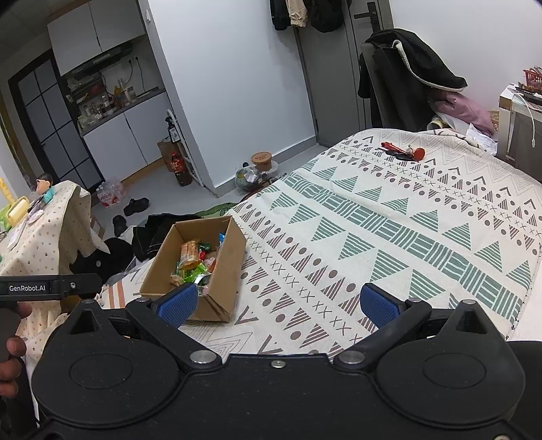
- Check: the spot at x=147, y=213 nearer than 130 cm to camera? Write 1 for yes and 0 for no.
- 0
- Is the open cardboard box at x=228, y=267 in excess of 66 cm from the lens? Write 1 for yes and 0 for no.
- 0
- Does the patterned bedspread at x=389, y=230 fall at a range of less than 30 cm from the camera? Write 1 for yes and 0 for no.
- 0
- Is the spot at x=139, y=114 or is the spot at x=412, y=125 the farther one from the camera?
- The spot at x=139, y=114
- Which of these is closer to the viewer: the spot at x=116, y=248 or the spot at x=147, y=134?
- The spot at x=116, y=248
